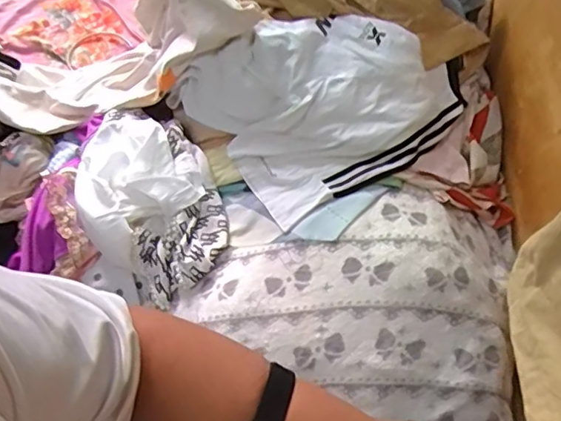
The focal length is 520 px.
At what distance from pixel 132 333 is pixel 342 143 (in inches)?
20.14

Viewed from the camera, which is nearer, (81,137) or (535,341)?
(535,341)

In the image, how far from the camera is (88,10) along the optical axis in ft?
3.867

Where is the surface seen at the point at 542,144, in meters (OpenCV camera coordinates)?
(0.400, -0.100, 0.802)

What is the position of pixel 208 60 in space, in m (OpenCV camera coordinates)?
(-0.113, -0.236, 0.825)

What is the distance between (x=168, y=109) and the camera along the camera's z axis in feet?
2.966

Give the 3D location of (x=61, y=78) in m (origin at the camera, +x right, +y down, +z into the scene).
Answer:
(-0.422, -0.255, 1.009)

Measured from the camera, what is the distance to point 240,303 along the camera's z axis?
29.01 inches

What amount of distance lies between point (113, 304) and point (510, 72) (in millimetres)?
797

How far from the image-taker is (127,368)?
1.117 ft

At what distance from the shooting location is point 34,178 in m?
0.929

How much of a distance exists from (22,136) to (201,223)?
0.381 meters

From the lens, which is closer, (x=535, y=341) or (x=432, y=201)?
(x=535, y=341)

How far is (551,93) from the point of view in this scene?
2.541 ft

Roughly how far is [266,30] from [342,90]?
147mm

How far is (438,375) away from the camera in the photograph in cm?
68.0

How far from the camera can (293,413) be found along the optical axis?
1.220ft

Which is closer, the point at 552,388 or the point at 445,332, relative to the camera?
the point at 552,388

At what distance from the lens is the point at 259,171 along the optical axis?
32.70 inches

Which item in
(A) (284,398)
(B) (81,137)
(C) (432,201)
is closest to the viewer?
(A) (284,398)

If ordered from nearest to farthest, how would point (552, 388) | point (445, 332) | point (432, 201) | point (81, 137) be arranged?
point (552, 388), point (445, 332), point (432, 201), point (81, 137)

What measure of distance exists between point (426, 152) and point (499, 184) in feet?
0.516

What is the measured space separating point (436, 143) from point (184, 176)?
1.329 ft
